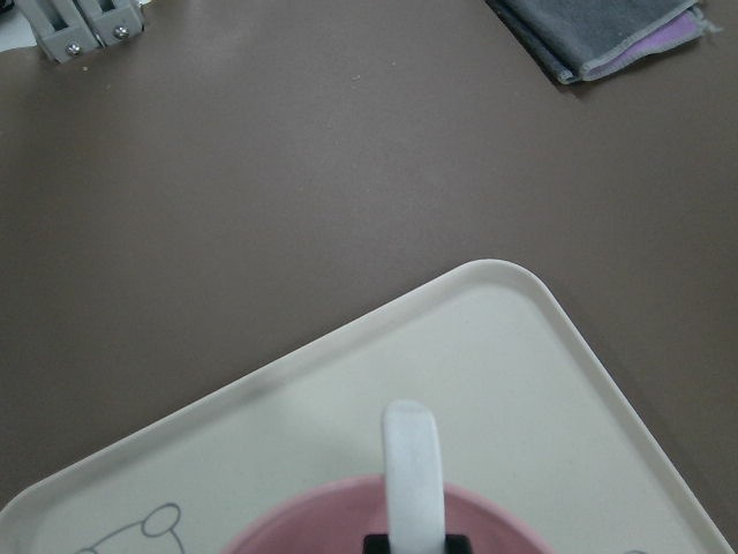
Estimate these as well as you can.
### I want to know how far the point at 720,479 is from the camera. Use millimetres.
roughly 260 millimetres

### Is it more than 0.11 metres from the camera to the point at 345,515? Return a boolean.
true

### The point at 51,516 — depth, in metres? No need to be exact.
roughly 0.26 metres

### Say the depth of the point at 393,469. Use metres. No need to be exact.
roughly 0.14 metres

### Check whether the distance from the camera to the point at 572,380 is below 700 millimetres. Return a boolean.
true

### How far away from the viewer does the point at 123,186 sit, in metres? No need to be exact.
roughly 0.33 metres

